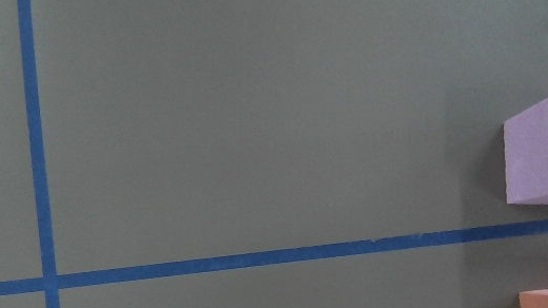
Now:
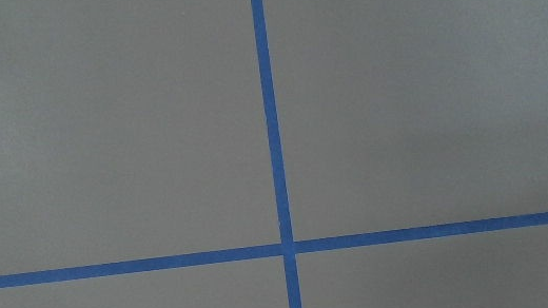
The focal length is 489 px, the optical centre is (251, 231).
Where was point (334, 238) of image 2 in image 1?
[102, 272]
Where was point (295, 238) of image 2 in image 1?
[59, 272]
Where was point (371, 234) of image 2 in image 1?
[143, 267]
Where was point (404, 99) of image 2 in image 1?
[187, 112]
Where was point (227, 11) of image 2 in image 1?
out of view
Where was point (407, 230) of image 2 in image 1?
[184, 263]
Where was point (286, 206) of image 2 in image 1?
[49, 234]
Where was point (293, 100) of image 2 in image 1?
[61, 112]
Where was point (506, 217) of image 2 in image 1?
[295, 249]
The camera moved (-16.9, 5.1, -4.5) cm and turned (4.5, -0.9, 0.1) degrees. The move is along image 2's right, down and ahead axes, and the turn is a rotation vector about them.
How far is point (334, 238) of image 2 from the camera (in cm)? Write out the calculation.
In image 1: (102, 272)
Lens distortion: small
With the camera's turn undone = (102, 272) rotated by (-4.5, 0.9, -0.1) degrees = (109, 311)
Disparity in x = 109 - 334 = -225 px
Pixels from centre = 109 - 251 = -142 px
Depth = (focal length * move right - pixels from centre * move ahead) / disparity = (489 * (-16.9) - (-142) * (-4.5)) / (-225) = (-8264.1 - 639) / (-225) = -8903.1 / (-225) = 39.6 cm
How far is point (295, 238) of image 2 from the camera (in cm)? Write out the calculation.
In image 1: (59, 272)
Lens distortion: small
With the camera's turn undone = (59, 272) rotated by (-4.5, 0.9, -0.1) degrees = (66, 311)
Disparity in x = 66 - 295 = -229 px
Pixels from centre = 66 - 251 = -185 px
Depth = (focal length * move right - pixels from centre * move ahead) / disparity = (489 * (-16.9) - (-185) * (-4.5)) / (-229) = (-8264.1 - 832.5) / (-229) = -9096.6 / (-229) = 39.7 cm
